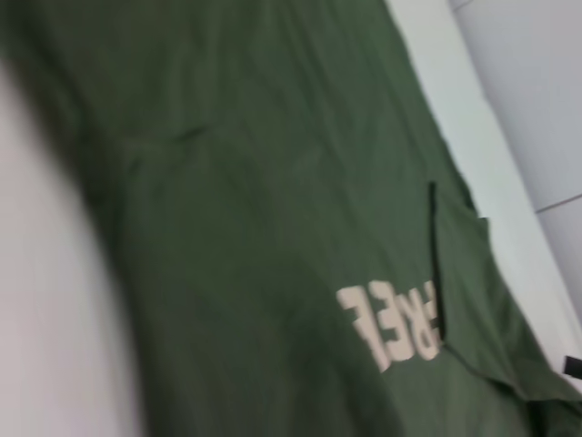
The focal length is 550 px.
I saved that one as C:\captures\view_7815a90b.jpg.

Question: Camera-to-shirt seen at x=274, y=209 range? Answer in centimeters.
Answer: about 30.3 cm

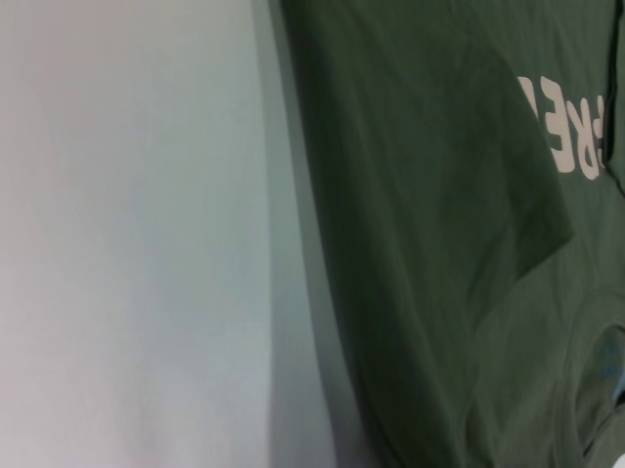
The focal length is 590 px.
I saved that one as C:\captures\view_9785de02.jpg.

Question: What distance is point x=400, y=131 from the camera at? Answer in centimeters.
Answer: about 22.0 cm

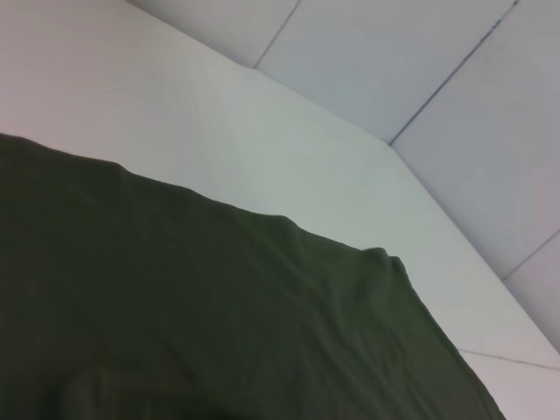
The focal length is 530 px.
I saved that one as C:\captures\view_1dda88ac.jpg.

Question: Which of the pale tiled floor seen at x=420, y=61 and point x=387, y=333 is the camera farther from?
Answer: the pale tiled floor seen at x=420, y=61

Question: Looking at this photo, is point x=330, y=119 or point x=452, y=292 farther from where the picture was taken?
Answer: point x=330, y=119

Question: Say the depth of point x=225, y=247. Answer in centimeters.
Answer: about 44.2 cm

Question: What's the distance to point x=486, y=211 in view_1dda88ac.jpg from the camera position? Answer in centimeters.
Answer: about 99.5 cm

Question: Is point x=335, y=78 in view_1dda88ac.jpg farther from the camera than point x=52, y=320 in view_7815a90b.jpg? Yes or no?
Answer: yes

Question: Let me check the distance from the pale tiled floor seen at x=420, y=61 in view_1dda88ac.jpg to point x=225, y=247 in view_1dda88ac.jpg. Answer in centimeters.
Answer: about 73.3 cm

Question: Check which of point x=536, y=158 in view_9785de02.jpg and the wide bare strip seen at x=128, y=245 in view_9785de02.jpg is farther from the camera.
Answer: point x=536, y=158 in view_9785de02.jpg

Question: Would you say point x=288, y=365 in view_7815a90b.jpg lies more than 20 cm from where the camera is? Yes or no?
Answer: yes

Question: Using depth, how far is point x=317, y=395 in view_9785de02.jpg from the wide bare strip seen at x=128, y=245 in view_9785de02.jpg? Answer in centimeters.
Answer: about 7.5 cm

